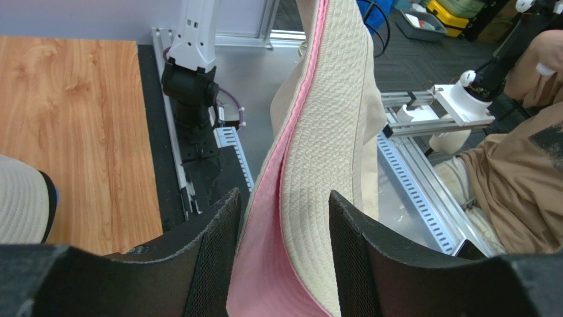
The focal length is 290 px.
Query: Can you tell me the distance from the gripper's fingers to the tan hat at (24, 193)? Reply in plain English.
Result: 0.328 m in a straight line.
